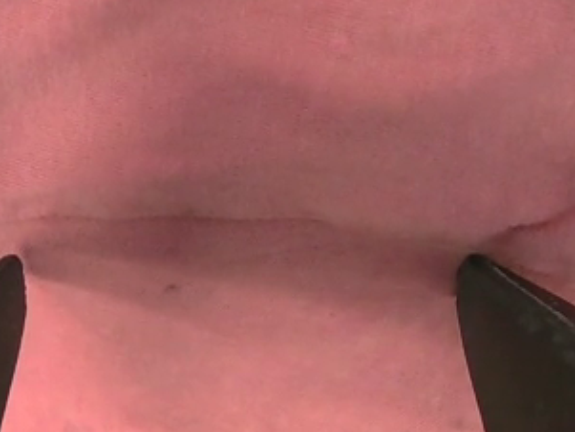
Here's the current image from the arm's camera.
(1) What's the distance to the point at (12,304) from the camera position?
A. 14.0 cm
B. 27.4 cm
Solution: A
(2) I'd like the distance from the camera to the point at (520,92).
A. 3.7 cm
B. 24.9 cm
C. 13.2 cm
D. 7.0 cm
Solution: C
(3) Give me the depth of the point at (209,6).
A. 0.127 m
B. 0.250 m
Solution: A
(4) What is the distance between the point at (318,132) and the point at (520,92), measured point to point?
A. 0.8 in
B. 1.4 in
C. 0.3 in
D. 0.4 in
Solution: B
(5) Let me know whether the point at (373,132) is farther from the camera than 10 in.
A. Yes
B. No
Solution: B
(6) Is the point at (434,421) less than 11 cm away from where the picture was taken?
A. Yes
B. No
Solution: B
